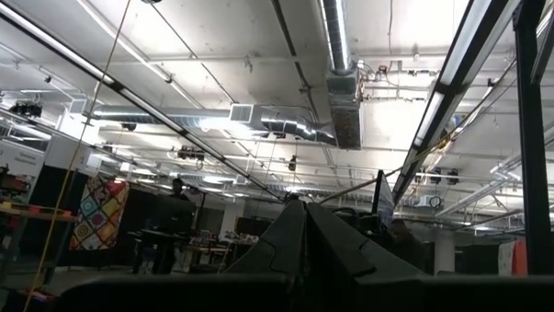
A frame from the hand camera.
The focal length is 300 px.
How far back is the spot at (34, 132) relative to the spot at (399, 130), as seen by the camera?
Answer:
1.16 m
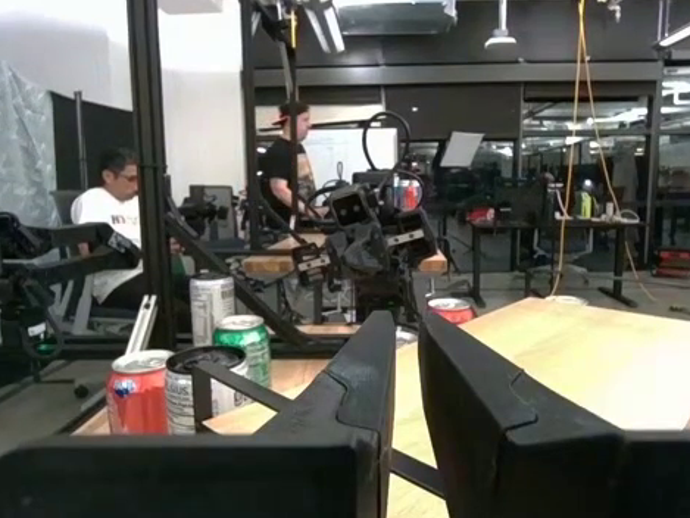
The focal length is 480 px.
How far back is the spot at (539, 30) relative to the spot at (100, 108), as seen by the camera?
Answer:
0.71 m
